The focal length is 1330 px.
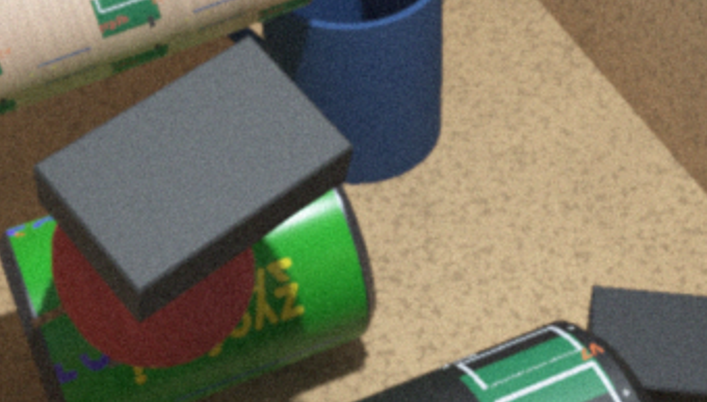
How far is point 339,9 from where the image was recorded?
55.4 cm

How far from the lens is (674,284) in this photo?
1.619 ft

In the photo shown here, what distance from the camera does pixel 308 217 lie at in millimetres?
430

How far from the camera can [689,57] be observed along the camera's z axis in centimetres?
50.1

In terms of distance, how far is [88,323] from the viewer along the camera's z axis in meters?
0.367

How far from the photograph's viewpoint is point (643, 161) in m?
0.537
